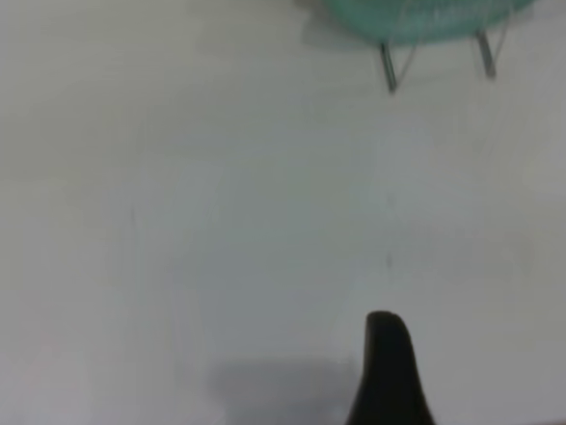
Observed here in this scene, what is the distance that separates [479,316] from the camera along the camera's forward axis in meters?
0.454

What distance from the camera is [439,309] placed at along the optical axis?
457 millimetres

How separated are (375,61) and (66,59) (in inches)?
10.77

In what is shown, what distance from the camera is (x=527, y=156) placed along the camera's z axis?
0.486m

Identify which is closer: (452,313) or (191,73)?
(452,313)

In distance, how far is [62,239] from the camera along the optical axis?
0.489 meters

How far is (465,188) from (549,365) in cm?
15.0

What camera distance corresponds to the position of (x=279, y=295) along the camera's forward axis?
0.466 meters

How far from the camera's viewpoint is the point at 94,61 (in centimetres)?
53.3

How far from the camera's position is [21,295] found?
47.8cm

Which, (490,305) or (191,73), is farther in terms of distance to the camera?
(191,73)

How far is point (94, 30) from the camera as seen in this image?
1.775 feet

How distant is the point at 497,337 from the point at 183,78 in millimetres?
337

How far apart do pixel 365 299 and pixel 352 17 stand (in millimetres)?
227

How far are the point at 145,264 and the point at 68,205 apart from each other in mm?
83

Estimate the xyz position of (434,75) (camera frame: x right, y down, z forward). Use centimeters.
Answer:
(13.0, -11.8, 51.1)

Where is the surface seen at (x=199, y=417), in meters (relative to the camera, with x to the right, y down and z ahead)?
(-0.063, 0.154, 0.445)

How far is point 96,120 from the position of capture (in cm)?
51.7

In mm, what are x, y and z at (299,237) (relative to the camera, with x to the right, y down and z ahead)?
(13, 20, 478)

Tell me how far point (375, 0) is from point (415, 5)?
0.120ft
